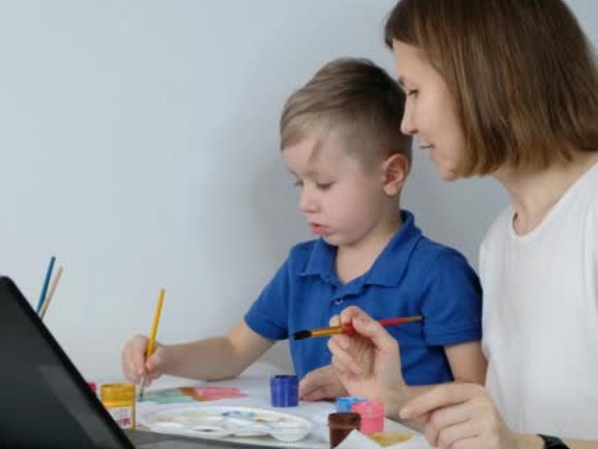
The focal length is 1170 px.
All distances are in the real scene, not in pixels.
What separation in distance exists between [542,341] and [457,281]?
313 millimetres

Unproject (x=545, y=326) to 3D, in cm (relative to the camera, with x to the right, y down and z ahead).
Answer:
(27, 11, 130)

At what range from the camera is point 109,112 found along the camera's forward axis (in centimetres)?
170

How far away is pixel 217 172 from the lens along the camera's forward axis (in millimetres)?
1820

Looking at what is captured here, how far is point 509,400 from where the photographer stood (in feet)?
4.53

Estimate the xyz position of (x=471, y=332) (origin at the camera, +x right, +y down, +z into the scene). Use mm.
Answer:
(234, 146, 1584)

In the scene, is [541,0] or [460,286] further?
[460,286]

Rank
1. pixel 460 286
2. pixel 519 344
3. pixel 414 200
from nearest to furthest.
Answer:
pixel 519 344, pixel 460 286, pixel 414 200

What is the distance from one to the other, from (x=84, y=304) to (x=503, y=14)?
76 centimetres

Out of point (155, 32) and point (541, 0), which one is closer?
point (541, 0)

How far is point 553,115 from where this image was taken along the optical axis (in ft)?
4.20

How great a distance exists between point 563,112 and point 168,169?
0.69m

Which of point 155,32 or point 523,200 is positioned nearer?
point 523,200

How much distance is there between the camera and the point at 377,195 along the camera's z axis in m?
1.70

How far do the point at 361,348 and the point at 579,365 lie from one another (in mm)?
235

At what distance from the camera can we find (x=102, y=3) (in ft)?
5.54

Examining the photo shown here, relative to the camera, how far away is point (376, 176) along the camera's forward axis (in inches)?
66.7

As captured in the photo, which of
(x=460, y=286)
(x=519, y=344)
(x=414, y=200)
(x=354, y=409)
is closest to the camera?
(x=354, y=409)

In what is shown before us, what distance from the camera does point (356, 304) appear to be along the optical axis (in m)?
1.68

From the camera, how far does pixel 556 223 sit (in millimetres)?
1300

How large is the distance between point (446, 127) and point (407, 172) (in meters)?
0.42

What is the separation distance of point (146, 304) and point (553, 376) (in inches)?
27.4

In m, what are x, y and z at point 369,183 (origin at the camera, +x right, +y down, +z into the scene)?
(0.10, -0.06, 1.68)
